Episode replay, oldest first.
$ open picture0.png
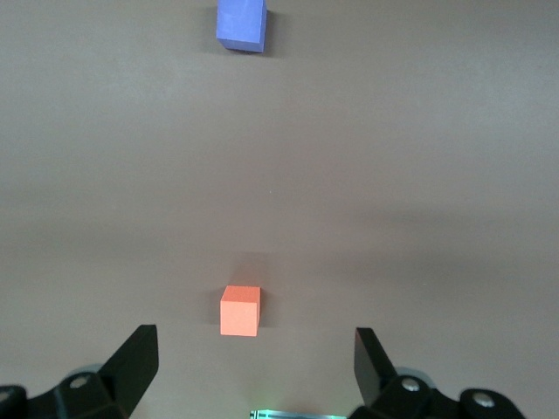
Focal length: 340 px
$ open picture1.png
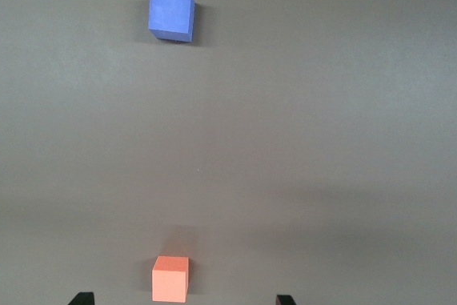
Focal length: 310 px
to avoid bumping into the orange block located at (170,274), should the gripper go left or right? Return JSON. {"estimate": "right"}
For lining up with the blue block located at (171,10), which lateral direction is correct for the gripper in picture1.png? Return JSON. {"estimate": "left"}
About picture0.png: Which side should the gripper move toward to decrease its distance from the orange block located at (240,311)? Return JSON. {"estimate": "left"}
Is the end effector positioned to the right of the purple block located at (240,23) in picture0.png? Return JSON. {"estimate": true}
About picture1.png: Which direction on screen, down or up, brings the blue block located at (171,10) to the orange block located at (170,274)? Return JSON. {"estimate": "down"}
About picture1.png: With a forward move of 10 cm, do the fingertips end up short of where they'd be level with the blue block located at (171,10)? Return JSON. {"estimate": true}
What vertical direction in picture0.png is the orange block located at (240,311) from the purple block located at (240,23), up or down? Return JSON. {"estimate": "down"}
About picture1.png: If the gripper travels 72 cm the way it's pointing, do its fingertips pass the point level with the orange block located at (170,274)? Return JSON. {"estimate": true}
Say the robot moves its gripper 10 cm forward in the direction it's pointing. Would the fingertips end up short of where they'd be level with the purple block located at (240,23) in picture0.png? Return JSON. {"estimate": true}
